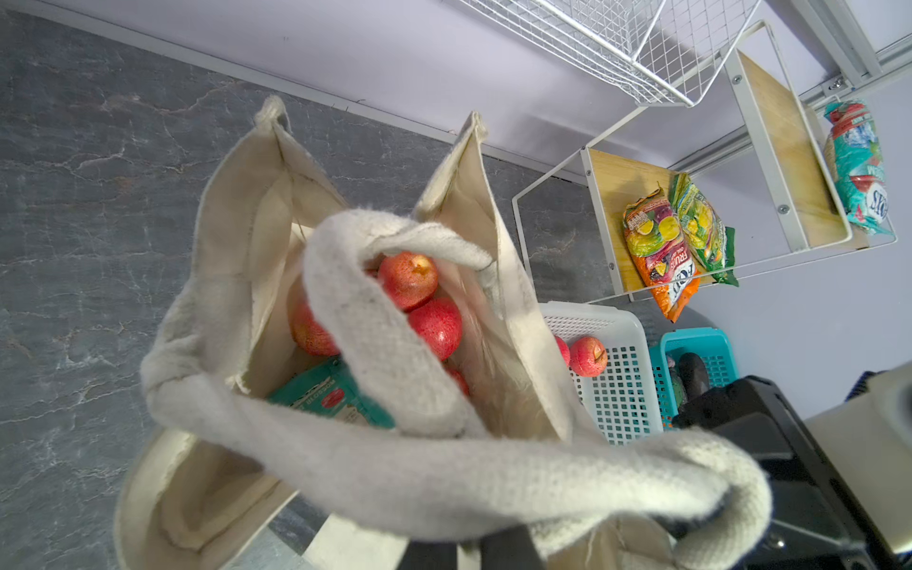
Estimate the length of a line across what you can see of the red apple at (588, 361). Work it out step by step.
True span ≈ 5.9 cm
Edge pixels: (588, 376), (589, 337)
Apparent span = sqrt((589 - 588)^2 + (376 - 337)^2) = 39 px
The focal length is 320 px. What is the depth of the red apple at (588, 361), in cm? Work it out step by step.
Depth = focal length * true span / apparent span = 320 * 5.9 / 39 = 48.4 cm
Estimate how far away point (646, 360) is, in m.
0.500
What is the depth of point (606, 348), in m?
0.542
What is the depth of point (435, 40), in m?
0.421
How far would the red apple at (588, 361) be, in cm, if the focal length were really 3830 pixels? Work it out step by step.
Depth = focal length * true span / apparent span = 3830 * 5.9 / 39 = 579.4 cm
